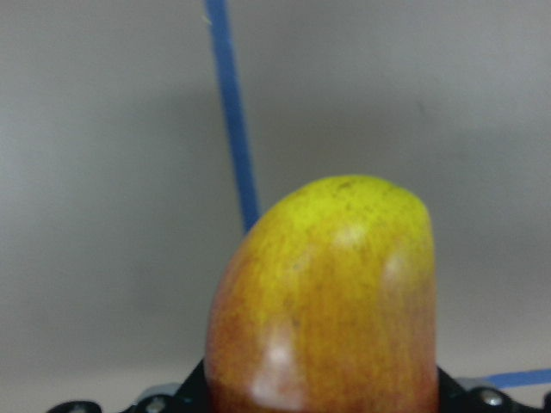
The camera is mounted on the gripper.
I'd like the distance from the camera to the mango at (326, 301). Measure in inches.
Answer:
4.3 inches.
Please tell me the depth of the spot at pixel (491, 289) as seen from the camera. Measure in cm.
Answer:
23.6 centimetres.
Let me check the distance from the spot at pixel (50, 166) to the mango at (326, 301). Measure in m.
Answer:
0.194 metres.
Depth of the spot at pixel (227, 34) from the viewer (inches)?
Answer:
8.3 inches.
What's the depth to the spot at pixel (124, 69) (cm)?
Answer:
21.5 centimetres.
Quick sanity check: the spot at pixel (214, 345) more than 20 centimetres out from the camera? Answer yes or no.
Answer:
No.
